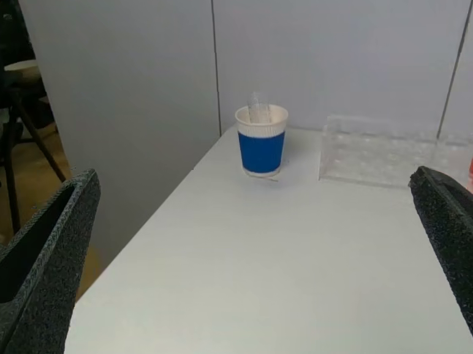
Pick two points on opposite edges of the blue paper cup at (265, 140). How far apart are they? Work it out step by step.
Physical span ≈ 6.5 cm
Opposite edges: (239, 143), (283, 139)
Span in the image = √((283 − 239)² + (143 − 139)²) = 44 px
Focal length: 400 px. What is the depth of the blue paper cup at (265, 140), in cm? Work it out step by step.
Distance from the camera = focal length × physical span / span in the image = 400 × 6.5 / 44 = 59.1 cm
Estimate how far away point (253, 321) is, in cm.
38.0
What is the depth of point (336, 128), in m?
0.679
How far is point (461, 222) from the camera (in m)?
0.095
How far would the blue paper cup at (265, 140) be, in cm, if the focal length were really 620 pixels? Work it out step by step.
Distance from the camera = focal length × physical span / span in the image = 620 × 6.5 / 44 = 91.6 cm
